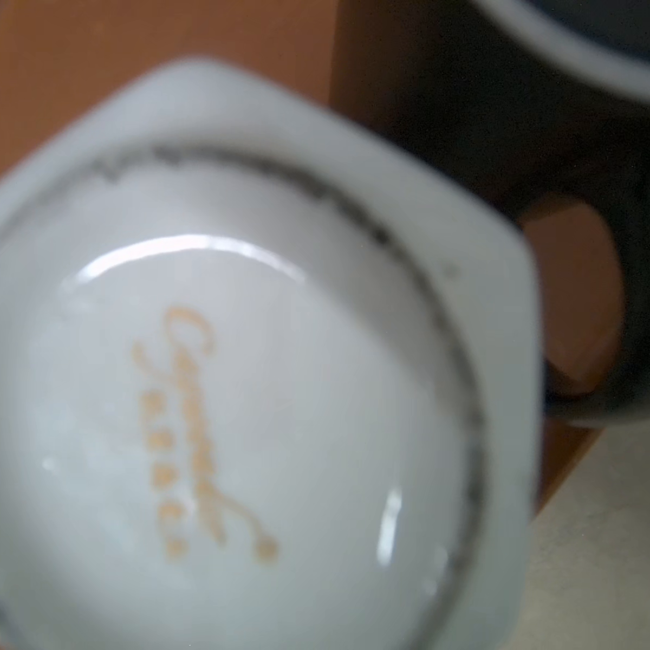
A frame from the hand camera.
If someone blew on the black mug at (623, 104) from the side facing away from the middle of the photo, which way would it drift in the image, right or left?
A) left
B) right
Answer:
A) left
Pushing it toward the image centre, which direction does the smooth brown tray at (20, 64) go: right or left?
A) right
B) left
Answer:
A) right
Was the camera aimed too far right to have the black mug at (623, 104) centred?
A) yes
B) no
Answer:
B) no
